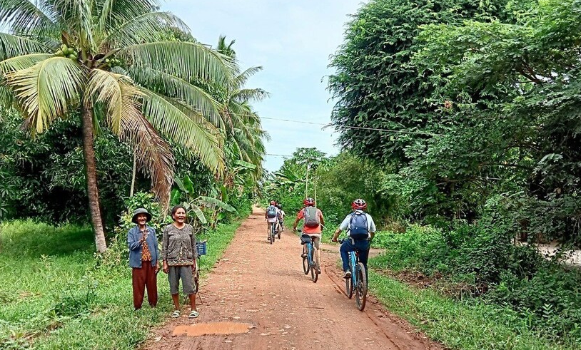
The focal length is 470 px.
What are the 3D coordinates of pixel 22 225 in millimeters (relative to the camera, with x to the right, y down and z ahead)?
(-13587, 2572, 23723)

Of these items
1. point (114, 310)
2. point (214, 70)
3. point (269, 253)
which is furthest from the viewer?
point (269, 253)

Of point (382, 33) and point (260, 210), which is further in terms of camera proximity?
point (260, 210)

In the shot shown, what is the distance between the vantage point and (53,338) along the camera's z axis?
506 cm

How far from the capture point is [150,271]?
22.3ft

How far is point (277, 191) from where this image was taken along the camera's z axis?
41119mm

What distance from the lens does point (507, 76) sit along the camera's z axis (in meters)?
9.56

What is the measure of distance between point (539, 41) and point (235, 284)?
7.35m

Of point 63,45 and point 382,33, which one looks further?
point 382,33

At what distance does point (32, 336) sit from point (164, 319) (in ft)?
5.19

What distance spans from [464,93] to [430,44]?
1.74m

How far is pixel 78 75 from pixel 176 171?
5400mm

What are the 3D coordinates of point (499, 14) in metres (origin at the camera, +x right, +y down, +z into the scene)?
(6.87, -5.27, 15.31)

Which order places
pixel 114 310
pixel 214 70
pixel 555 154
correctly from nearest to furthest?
pixel 114 310 → pixel 555 154 → pixel 214 70

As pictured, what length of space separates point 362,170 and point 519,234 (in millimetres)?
14688

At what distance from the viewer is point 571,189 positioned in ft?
30.2

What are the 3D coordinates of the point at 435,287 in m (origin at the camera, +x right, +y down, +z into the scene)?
(2.85, 2.21, 9.11)

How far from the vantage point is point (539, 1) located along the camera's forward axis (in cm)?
872

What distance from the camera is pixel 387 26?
16.2 meters

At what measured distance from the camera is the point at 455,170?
10001mm

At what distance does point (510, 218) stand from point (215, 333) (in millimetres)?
6419

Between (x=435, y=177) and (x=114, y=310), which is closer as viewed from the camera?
(x=114, y=310)

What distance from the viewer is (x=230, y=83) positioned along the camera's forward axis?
10.8 metres
